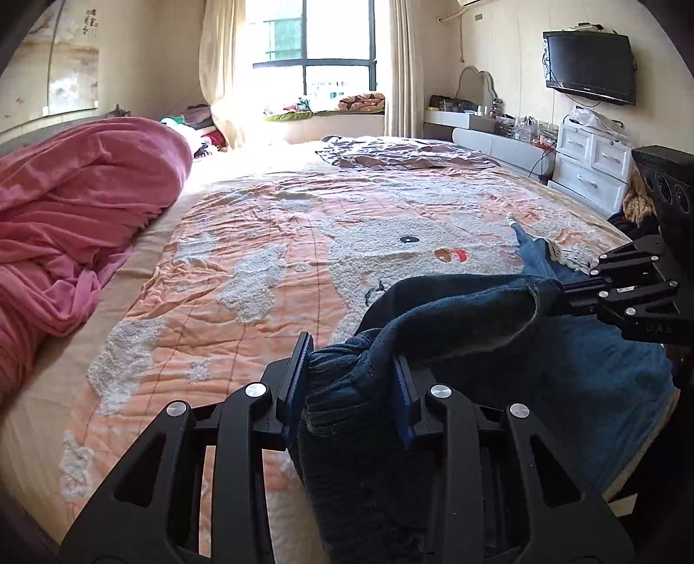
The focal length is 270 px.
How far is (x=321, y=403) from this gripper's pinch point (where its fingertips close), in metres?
0.034

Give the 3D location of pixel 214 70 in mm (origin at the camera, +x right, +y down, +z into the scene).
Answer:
(-1284, -1987, 1772)

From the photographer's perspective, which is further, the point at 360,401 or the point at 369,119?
the point at 369,119

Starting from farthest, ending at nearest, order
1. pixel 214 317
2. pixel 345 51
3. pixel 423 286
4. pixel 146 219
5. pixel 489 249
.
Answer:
pixel 345 51 → pixel 146 219 → pixel 489 249 → pixel 214 317 → pixel 423 286

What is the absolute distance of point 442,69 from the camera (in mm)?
2221

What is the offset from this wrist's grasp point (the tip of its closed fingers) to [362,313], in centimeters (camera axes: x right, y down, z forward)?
(1.7, 0.4, 15.2)

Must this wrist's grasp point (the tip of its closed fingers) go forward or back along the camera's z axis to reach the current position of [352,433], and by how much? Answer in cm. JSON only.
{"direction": "back", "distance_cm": 3.2}

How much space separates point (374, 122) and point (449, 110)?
33.90 inches

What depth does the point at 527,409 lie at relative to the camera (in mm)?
62

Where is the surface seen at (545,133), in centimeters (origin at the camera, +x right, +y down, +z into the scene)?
(138.9, -99.7, 128.4)

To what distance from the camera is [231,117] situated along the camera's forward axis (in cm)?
202.5

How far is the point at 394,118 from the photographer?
2.458 m

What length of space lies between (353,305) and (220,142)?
238.4 cm

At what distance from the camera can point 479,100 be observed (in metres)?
2.154

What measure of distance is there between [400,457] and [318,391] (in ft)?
0.160

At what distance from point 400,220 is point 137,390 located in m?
0.477

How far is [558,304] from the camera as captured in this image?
136mm

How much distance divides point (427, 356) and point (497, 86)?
2.829 m

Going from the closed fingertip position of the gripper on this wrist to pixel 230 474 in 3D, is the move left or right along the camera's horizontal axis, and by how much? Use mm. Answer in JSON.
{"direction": "left", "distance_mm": 26}

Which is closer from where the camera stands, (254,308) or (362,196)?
(254,308)

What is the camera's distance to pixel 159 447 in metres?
0.048

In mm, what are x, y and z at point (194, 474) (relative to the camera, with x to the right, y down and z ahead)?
(-41, 54, 49)

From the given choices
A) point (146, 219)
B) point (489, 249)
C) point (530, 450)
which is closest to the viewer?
point (530, 450)

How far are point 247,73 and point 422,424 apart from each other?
9.517 feet

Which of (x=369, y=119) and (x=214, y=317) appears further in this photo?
(x=369, y=119)

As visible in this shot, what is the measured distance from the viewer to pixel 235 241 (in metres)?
0.448

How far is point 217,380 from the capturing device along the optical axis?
8.12 inches
